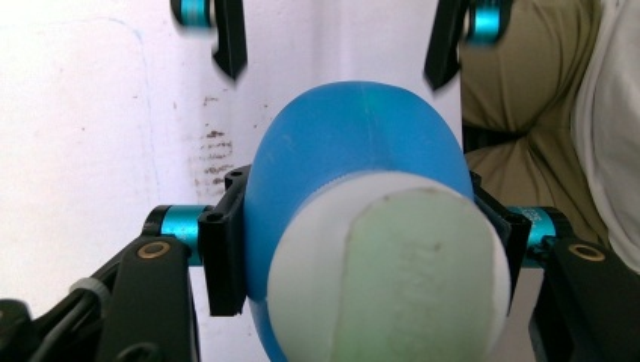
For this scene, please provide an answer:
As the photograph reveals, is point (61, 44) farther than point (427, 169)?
Yes

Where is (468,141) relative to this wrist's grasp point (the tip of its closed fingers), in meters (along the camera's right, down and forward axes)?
(0.233, -0.070, 0.416)

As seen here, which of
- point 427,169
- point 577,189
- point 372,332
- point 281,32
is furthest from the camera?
point 577,189

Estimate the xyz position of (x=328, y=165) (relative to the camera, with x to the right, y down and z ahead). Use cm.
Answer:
(0.2, -0.4, 7.8)

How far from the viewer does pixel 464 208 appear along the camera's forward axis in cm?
6.1

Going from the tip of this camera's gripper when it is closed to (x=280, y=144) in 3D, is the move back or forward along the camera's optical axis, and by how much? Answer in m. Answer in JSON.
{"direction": "back", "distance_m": 0.024}

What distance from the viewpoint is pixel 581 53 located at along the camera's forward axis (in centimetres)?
40.4

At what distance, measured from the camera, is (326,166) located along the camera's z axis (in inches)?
3.08

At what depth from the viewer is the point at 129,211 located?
31.9 cm

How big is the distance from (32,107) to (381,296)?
1.295 ft

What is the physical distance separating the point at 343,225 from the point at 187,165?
0.289m

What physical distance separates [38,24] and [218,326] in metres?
0.338

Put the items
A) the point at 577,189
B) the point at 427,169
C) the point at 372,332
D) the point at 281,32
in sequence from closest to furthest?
the point at 372,332, the point at 427,169, the point at 281,32, the point at 577,189

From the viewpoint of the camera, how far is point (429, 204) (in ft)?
0.198

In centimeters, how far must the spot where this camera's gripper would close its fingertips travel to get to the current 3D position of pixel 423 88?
23.8

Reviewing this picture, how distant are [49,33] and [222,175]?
21.2 centimetres

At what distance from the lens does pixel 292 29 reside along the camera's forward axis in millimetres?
307

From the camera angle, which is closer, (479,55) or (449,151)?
(449,151)

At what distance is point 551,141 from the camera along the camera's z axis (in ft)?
1.431

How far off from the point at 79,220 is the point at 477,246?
37.3 centimetres

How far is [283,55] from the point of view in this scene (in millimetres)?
309

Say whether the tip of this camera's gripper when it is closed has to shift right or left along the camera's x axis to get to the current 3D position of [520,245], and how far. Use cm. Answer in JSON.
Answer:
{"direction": "right", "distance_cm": 4.0}

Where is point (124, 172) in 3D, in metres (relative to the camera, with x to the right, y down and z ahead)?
(-0.189, -0.007, 0.317)

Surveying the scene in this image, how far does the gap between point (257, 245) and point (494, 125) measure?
1.629 feet

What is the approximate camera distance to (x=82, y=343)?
65 mm

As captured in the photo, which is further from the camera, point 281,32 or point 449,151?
point 281,32

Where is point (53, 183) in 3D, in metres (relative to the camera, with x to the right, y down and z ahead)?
(-0.260, 0.003, 0.318)
